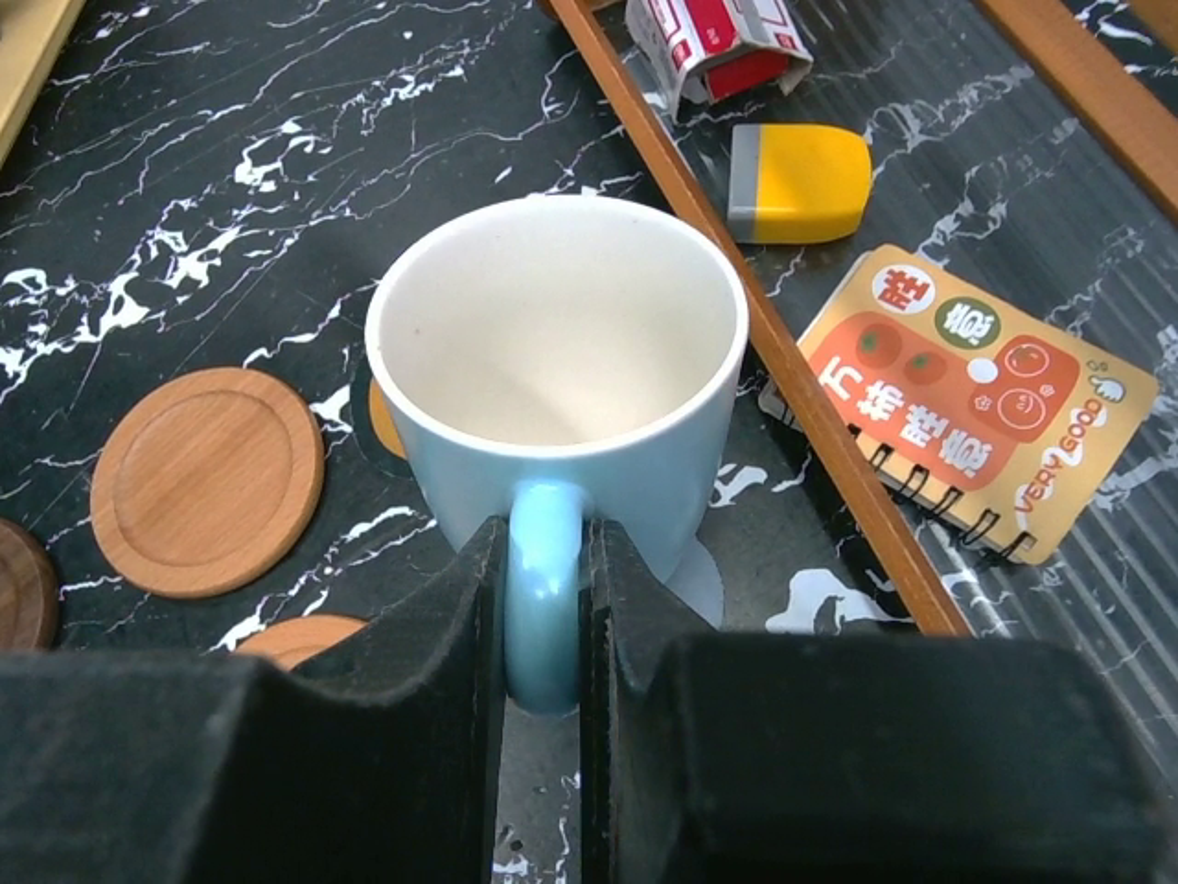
Q1. If the robot picked up the light blue cup, would it need to carry it left or right to reach the orange-brown coaster @ (210,470)?
A1. left

Q2. Is the orange-brown coaster @ (210,470) narrow enough relative to a 5cm gripper opening?
A2. no

